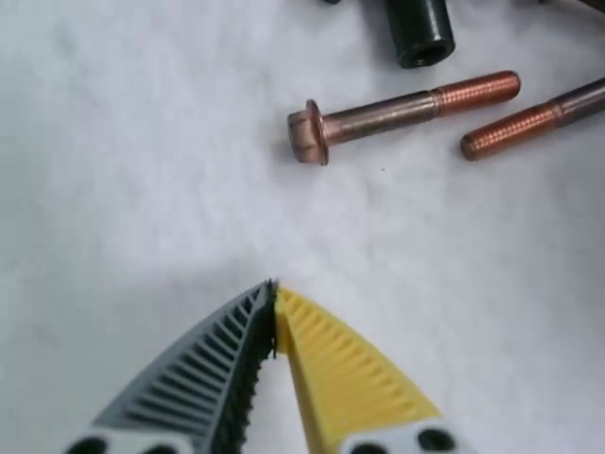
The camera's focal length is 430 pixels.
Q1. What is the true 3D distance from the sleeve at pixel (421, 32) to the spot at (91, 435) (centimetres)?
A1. 13.1 cm

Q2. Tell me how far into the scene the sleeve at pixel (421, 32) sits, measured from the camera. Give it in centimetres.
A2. 12.9 cm

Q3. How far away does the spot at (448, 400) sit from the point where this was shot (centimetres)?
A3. 13.3 cm

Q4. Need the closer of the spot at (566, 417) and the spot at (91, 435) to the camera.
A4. the spot at (91, 435)

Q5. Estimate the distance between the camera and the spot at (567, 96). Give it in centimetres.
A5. 13.1 cm

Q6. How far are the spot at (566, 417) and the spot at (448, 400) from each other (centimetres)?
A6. 3.6 cm

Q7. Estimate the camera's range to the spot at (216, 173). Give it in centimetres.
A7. 14.3 cm

